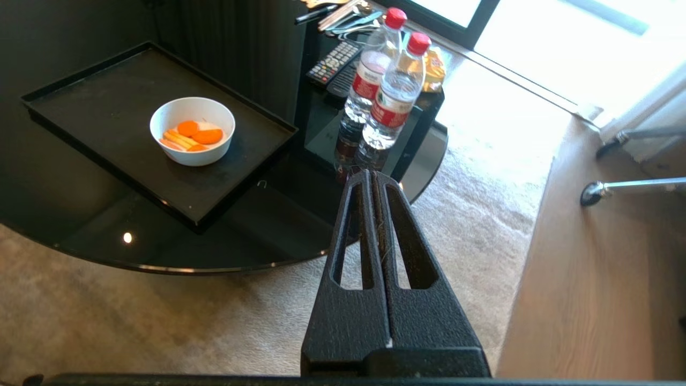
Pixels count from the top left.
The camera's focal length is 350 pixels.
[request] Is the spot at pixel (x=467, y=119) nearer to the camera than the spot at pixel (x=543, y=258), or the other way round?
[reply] It looks like the spot at pixel (x=543, y=258) is nearer.
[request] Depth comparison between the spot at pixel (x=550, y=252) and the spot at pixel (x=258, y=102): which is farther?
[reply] The spot at pixel (x=550, y=252) is the more distant one.
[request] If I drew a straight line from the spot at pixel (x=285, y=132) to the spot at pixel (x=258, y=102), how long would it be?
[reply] approx 10.0 cm
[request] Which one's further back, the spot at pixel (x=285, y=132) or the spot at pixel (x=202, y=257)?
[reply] The spot at pixel (x=285, y=132) is deeper.
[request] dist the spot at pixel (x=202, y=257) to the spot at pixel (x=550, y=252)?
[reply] About 115.3 cm apart.
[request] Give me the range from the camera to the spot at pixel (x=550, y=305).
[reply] About 105.6 cm from the camera.
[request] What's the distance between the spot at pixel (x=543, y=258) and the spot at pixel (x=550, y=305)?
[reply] Estimated: 16.4 cm.
